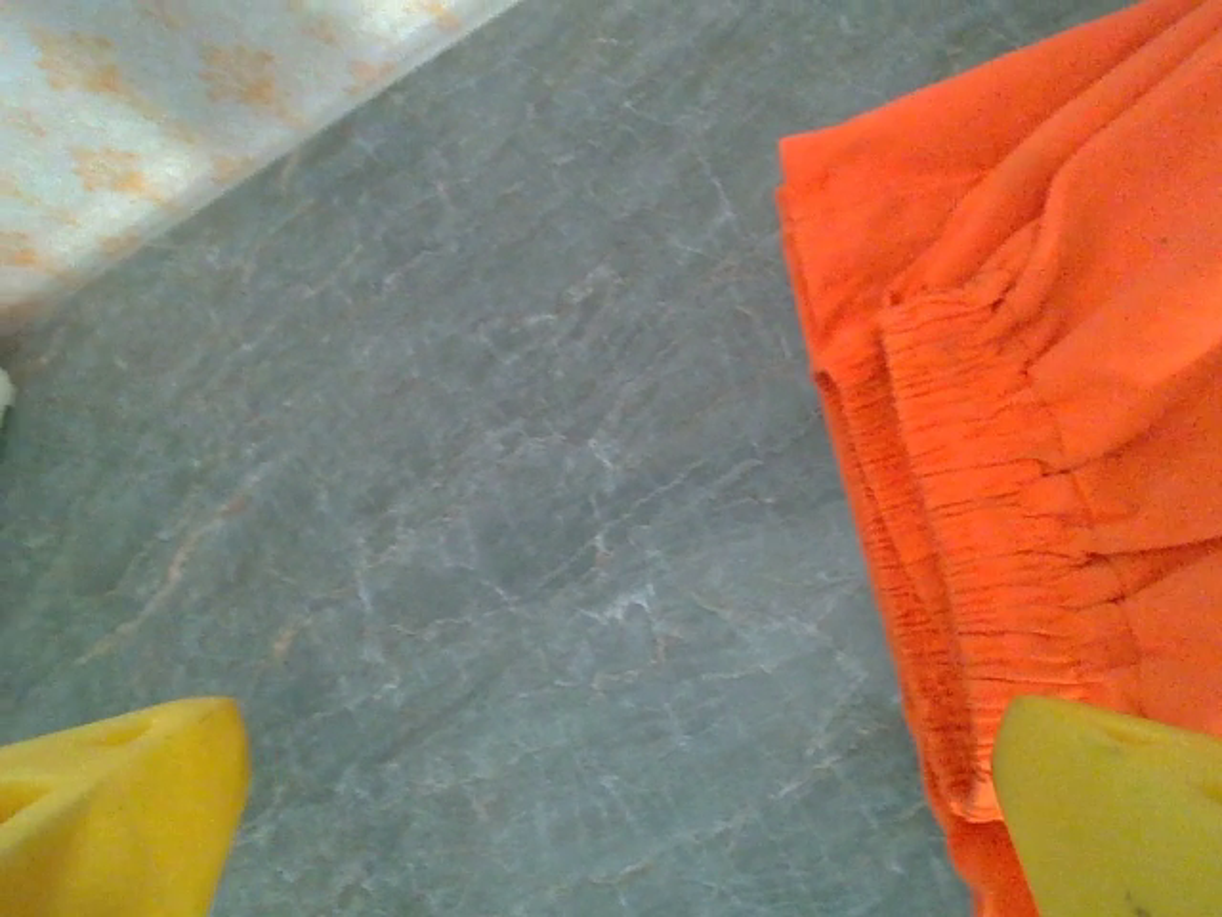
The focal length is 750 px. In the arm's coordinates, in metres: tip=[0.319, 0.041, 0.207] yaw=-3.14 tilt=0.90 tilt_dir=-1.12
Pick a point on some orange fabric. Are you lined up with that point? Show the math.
Orange fabric: at (1003, 237)
Spot straight below the gripper: (889, 717)
Error right in the picture ≈ 0.059 m
Error up in the picture ≈ 0.150 m
Picture right, in the arm's axes = (cos(yaw), sin(yaw)) = (cos(-3.14), sin(-3.14)) = (-1.000, -0.002)
Picture up, in the arm's axes = (-sin(yaw), cos(yaw)) = (0.002, -1.000)
Move = error right × picture right + error up × picture up = 0.059 × (-1.000, -0.002) + 0.150 × (0.002, -1.000) = (-0.059, -0.150) m
Goal = tip + move = (0.319, 0.041) + (-0.059, -0.150) = (0.260, -0.109) m
Length of the move = √((-0.059)² + (-0.150)²) = 0.161 m
Lined up (within 0.02 m)? 0.161 ≥ 0.02, so no
